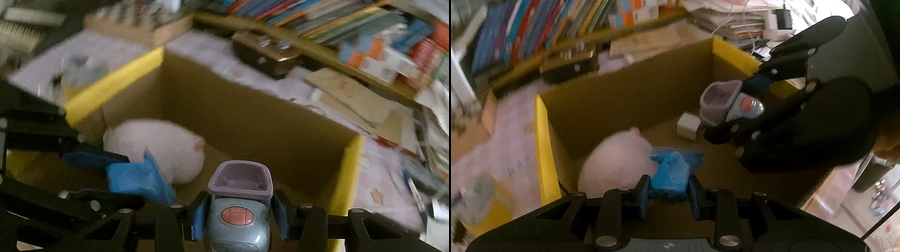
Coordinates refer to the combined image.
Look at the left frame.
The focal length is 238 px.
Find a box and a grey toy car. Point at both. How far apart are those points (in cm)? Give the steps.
Box: at (349, 174), depth ≈ 17.6 cm
Grey toy car: at (238, 224), depth ≈ 11.0 cm
Gap in the image plane ≈ 8.9 cm
Depth gap = 17.6 - 11.0 = 6.6 cm
Distance = sqrt(gap in the image plane^2 + depth gap^2) = sqrt(8.9^2 + 6.6^2) = 11.1 cm
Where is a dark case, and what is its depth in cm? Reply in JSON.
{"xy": [263, 53], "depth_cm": 43.1}
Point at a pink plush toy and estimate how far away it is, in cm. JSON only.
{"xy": [158, 151], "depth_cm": 20.7}
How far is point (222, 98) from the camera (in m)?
0.25
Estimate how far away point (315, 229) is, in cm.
7.7
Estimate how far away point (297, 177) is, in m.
0.27
